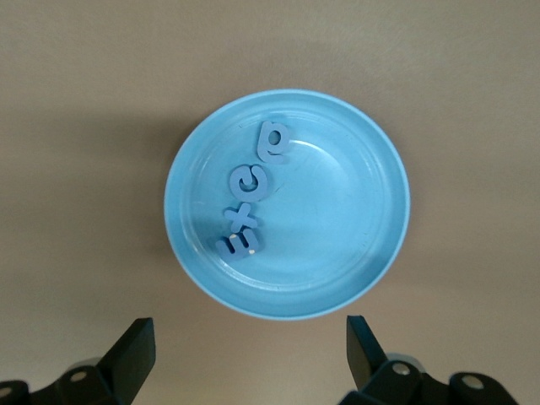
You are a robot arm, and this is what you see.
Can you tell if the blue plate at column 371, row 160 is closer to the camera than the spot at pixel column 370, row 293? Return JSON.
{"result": true}
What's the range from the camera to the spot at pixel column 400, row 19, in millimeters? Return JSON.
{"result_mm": 240}
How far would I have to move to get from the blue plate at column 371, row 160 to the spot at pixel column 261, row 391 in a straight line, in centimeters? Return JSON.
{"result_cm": 27.2}
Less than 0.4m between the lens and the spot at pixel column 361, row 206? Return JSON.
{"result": true}
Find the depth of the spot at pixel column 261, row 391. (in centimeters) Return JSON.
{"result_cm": 35.3}
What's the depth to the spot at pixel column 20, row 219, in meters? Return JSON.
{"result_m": 0.289}
